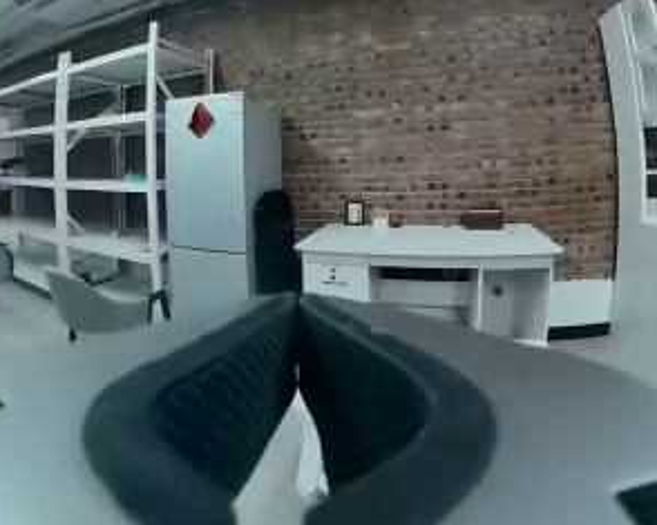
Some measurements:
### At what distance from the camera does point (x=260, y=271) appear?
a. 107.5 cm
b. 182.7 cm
b

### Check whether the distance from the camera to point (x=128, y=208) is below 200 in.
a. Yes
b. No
a

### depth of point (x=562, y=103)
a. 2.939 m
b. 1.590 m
b

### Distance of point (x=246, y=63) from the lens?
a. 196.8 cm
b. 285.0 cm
a

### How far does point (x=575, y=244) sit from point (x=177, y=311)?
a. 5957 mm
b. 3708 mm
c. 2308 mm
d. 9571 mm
c

